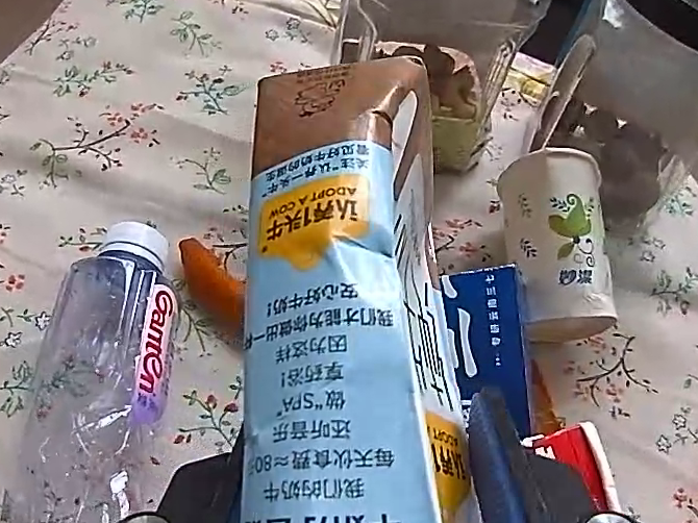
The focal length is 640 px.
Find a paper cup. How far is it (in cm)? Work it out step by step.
Location: (549, 191)
Edge pixels: (507, 251), (604, 239)
Span in the image = √((604 - 507)² + (251 - 239)²) = 98 px
Physical span ≈ 4.8 cm
Distance from the camera = focal length · physical span / span in the image = 640 · 4.8 / 98 = 31.3 cm
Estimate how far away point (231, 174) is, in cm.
35.5
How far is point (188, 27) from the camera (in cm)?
40.8
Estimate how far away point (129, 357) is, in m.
0.23
